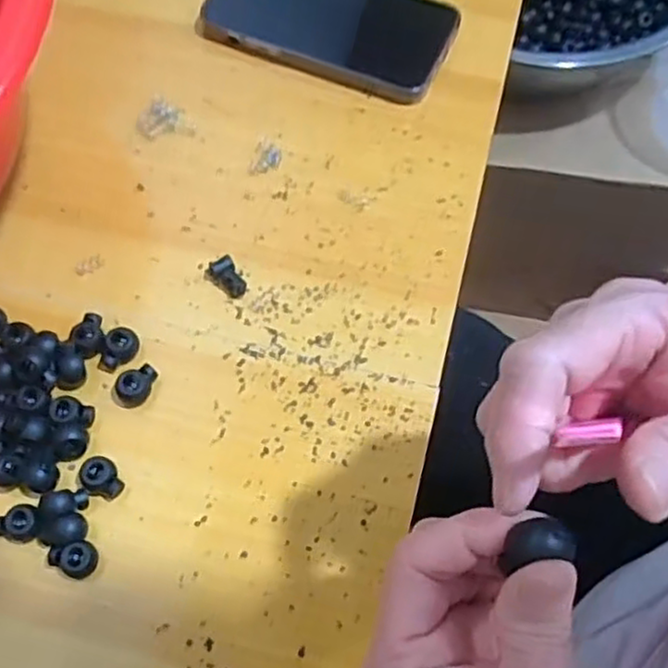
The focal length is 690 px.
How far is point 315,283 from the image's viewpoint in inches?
15.21

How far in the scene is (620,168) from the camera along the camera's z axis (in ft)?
2.312

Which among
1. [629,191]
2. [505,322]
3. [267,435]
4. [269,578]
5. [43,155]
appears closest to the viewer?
[269,578]

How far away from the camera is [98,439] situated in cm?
33.9

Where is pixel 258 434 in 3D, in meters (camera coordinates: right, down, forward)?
(-0.039, 0.052, 0.346)

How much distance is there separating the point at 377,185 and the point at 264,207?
66mm

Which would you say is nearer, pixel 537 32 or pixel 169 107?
pixel 169 107

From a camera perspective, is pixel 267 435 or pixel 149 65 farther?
pixel 149 65

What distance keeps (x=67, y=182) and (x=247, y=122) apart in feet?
0.365

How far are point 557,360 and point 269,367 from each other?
0.637 feet

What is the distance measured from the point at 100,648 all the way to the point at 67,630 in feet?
0.060

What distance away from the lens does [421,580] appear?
202mm

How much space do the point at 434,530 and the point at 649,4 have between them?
724mm

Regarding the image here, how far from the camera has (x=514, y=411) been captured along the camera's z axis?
0.191 metres

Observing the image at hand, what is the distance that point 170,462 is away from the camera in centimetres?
33.5

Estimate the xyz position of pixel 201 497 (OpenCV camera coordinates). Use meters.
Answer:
(-0.065, 0.080, 0.327)

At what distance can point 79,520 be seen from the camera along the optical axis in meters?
0.308

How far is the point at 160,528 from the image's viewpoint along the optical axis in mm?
318

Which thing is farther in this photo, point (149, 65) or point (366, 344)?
point (149, 65)

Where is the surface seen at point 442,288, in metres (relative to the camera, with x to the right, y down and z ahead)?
(0.057, -0.022, 0.389)

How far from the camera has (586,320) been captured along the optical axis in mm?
201

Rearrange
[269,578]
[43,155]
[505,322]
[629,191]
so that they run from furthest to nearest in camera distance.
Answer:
[505,322] > [629,191] > [43,155] > [269,578]

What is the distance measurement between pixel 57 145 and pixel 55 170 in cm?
1.8
